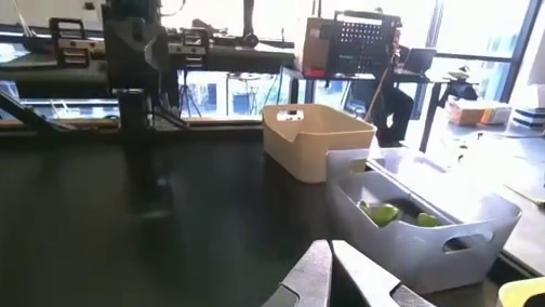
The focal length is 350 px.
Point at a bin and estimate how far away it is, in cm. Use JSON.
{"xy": [440, 257], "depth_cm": 31.5}
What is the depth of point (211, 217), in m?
0.43
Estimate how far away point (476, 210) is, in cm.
38.3
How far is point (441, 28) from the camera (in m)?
3.83
